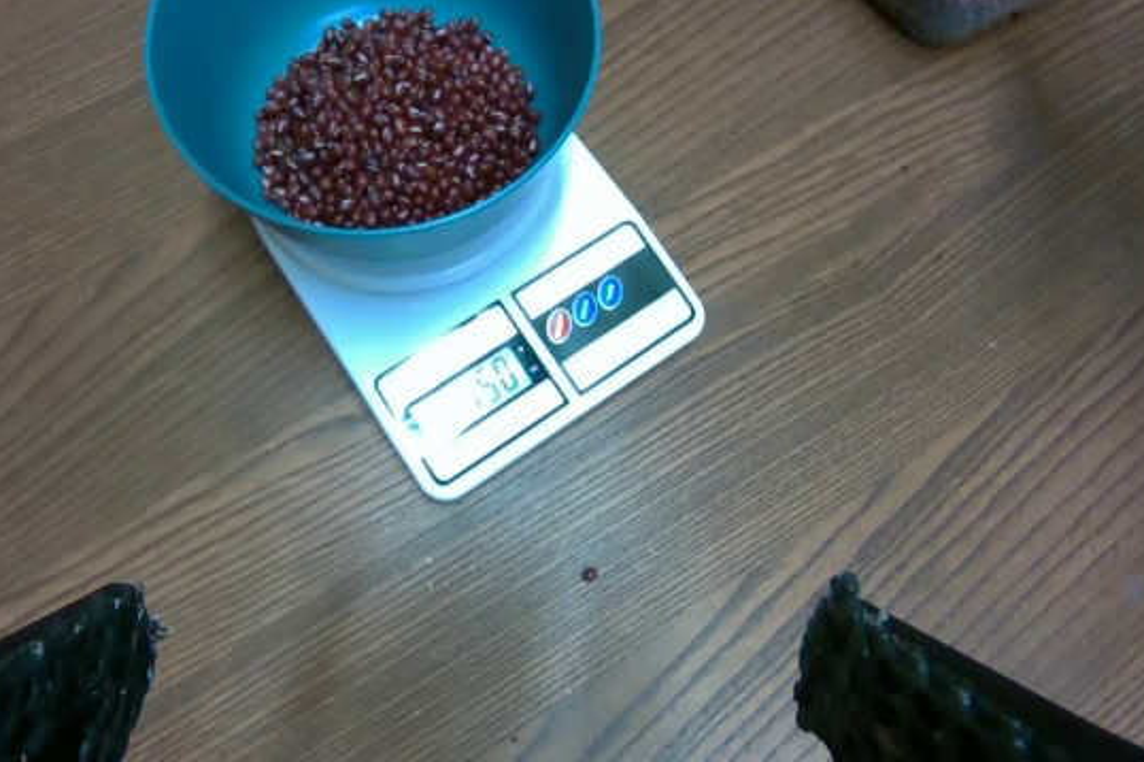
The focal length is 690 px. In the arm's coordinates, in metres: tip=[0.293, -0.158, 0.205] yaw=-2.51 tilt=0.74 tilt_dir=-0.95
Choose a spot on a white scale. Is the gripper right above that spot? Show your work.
White scale: pixel (490, 343)
Spot straight below the gripper: (480, 599)
Error right in the picture ≈ 0.003 m
Error up in the picture ≈ 0.109 m
Picture right, in the arm's axes = (cos(yaw), sin(yaw)) = (cos(-2.51), sin(-2.51)) = (-0.807, -0.590)
Picture up, in the arm's axes = (-sin(yaw), cos(yaw)) = (0.590, -0.807)
Move = error right × picture right + error up × picture up = 0.003 × (-0.807, -0.590) + 0.109 × (0.590, -0.807) = (0.062, -0.090) m
Goal = tip + move = (0.293, -0.158) + (0.062, -0.090) = (0.355, -0.248) m
Length of the move = √(0.062² + (-0.090)²) = 0.109 m
Lined up (within 0.02 m)? 0.109 ≥ 0.02, so no
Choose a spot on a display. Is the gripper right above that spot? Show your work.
Display: pixel (479, 390)
Spot straight below the gripper: (480, 599)
Error right in the picture ≈ -0.001 m
Error up in the picture ≈ 0.088 m
Picture right, in the arm's axes = (cos(yaw), sin(yaw)) = (cos(-2.51), sin(-2.51)) = (-0.807, -0.590)
Picture up, in the arm's axes = (-sin(yaw), cos(yaw)) = (0.590, -0.807)
Move = error right × picture right + error up × picture up = -0.001 × (-0.807, -0.590) + 0.088 × (0.590, -0.807) = (0.053, -0.070) m
Goal = tip + move = (0.293, -0.158) + (0.053, -0.070) = (0.346, -0.228) m
Length of the move = √(0.053² + (-0.070)²) = 0.088 m
Lined up (within 0.02 m)? 0.088 ≥ 0.02, so no
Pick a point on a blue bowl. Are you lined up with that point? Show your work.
Blue bowl: pixel (224, 39)
Spot straight below the gripper: (480, 599)
Error right in the picture ≈ -0.109 m
Error up in the picture ≈ 0.221 m
Picture right, in the arm's axes = (cos(yaw), sin(yaw)) = (cos(-2.51), sin(-2.51)) = (-0.807, -0.590)
Picture up, in the arm's axes = (-sin(yaw), cos(yaw)) = (0.590, -0.807)
Move = error right × picture right + error up × picture up = -0.109 × (-0.807, -0.590) + 0.221 × (0.590, -0.807) = (0.218, -0.114) m
Goal = tip + move = (0.293, -0.158) + (0.218, -0.114) = (0.511, -0.272) m
Length of the move = √(0.218² + (-0.114)²) = 0.246 m
Lined up (within 0.02 m)? 0.246 ≥ 0.02, so no
